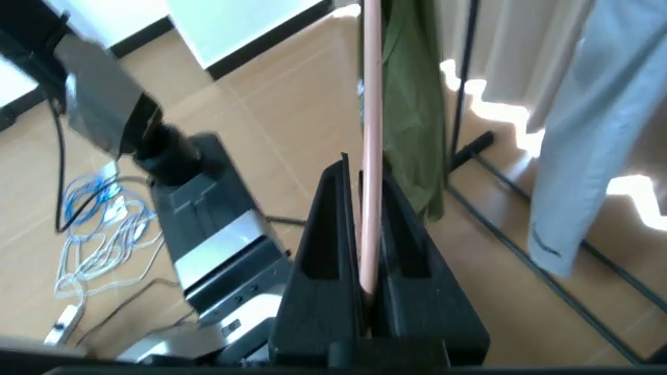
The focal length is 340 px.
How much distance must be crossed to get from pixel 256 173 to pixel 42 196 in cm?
119.5

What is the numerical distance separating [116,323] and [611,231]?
65.33 inches

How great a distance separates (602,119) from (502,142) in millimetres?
820

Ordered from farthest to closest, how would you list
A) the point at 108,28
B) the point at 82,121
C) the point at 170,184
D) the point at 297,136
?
the point at 108,28
the point at 297,136
the point at 170,184
the point at 82,121

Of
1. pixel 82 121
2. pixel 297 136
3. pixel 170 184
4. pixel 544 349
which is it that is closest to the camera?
pixel 82 121

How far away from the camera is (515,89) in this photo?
117.5 cm

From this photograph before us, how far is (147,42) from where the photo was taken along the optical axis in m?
2.256

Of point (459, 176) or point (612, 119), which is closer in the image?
point (612, 119)

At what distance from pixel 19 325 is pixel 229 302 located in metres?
1.491

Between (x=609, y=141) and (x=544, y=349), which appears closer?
(x=609, y=141)

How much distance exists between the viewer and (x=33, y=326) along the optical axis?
4.316 feet

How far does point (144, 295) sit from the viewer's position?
1246mm

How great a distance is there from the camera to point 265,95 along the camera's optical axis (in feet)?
5.527

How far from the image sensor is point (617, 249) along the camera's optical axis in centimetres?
92.9

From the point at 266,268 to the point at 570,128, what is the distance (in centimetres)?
49.6

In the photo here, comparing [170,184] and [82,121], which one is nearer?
[82,121]

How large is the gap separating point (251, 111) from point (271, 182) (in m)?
0.455

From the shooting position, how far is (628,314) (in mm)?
858

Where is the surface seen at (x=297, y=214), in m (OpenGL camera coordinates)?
(-0.129, -0.107, -1.290)

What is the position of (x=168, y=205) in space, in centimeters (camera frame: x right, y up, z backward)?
(-25.9, -3.1, -53.2)

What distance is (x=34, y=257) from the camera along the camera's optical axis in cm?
149.6

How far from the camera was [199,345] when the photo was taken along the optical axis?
0.399 m

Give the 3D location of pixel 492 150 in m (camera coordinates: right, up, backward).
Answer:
(0.581, 0.128, -1.211)
